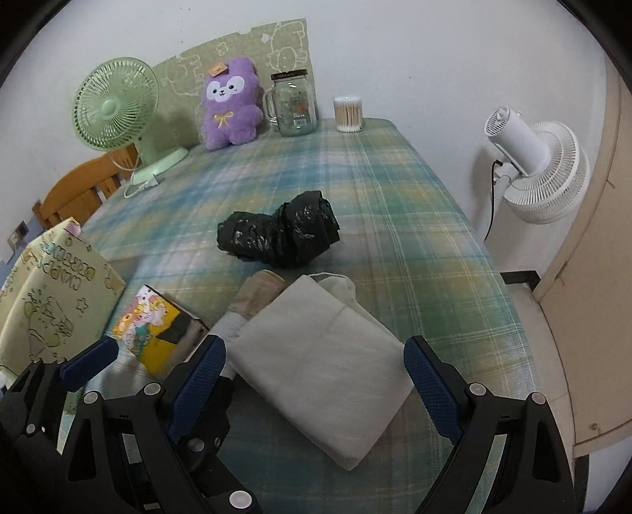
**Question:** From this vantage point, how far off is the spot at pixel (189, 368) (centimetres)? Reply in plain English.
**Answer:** Around 8.1 centimetres.

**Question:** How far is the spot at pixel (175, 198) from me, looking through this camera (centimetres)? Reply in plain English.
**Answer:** Its depth is about 32.0 centimetres.

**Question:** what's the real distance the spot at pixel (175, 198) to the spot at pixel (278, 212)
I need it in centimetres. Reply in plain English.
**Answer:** Around 24.5 centimetres.

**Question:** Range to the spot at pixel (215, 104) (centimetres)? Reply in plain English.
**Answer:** Roughly 39.0 centimetres from the viewpoint.

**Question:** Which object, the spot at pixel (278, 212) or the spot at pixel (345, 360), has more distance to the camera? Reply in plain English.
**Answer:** My answer is the spot at pixel (278, 212).

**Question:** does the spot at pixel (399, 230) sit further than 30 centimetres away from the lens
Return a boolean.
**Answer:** False

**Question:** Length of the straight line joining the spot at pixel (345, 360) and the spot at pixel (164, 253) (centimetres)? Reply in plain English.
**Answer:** roughly 22.1 centimetres

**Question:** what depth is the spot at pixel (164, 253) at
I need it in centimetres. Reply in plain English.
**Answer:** 22.7 centimetres from the camera.

